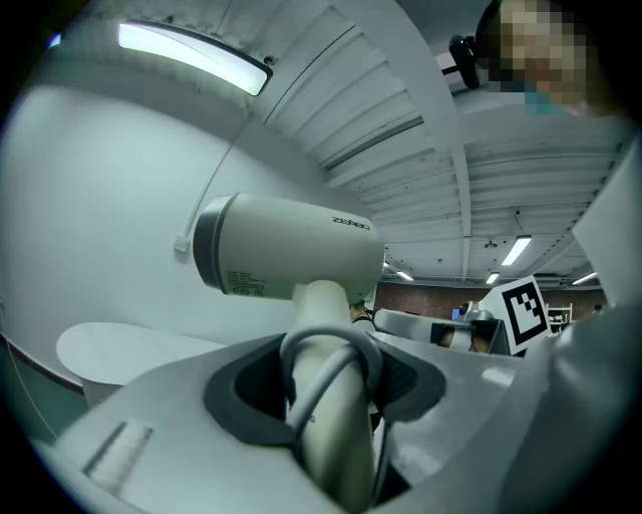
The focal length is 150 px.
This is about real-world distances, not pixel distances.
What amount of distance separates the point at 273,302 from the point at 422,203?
1.980 m

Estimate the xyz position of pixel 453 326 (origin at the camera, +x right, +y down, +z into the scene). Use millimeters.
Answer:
(127, 66, 110)

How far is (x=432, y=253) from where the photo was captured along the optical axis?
2779 mm

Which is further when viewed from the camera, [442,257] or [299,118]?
[442,257]

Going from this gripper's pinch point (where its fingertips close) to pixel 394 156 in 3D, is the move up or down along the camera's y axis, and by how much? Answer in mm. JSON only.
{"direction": "up", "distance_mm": 849}

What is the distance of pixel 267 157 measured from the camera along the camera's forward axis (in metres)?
1.083

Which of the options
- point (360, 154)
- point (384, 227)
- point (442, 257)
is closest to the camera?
point (360, 154)

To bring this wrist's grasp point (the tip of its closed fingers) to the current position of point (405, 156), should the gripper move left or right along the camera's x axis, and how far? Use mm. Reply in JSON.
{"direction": "right", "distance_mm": 642}

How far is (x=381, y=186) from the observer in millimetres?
1554

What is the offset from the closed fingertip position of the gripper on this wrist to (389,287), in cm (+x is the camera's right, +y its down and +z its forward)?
(235.3, 96.4, 479.6)

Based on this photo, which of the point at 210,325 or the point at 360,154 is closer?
the point at 210,325

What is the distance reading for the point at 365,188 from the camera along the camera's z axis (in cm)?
165.5

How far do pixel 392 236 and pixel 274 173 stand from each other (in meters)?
2.246

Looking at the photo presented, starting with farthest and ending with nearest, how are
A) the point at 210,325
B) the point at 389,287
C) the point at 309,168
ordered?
the point at 389,287, the point at 309,168, the point at 210,325

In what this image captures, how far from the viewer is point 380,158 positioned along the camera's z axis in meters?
1.040

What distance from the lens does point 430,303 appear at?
13.035 ft

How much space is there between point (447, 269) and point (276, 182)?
4403 mm

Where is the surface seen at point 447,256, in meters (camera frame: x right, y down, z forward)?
(2.708, -0.036, 2.685)

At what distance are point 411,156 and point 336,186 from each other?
776mm

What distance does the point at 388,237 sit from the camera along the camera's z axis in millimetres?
2654

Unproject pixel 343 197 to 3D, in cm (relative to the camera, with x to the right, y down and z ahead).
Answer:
(26.0, -71.1, 168.1)

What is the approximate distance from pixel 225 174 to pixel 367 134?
45.39 inches

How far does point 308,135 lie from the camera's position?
1.138 m

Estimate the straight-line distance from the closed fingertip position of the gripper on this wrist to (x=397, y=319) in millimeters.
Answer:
83

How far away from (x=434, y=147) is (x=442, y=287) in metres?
4.511

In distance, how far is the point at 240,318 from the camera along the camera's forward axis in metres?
0.958
